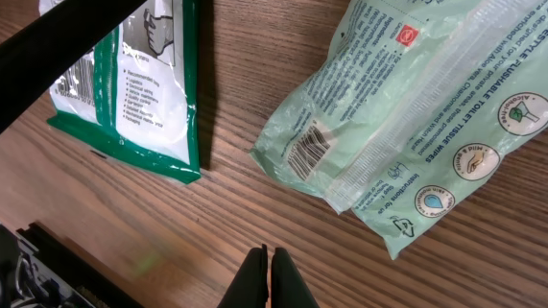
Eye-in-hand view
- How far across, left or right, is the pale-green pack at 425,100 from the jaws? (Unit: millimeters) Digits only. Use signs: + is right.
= 51
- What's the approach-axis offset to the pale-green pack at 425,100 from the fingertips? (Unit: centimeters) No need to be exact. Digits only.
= 3
